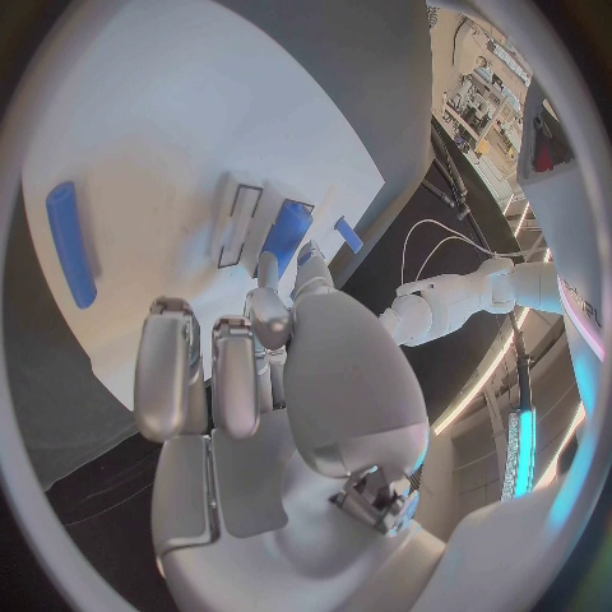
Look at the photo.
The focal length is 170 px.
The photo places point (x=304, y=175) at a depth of 5.1 inches.
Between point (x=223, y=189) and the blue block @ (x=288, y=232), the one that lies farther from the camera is the blue block @ (x=288, y=232).
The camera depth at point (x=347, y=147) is 5.4 inches.
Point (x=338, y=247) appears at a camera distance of 13.2 inches.
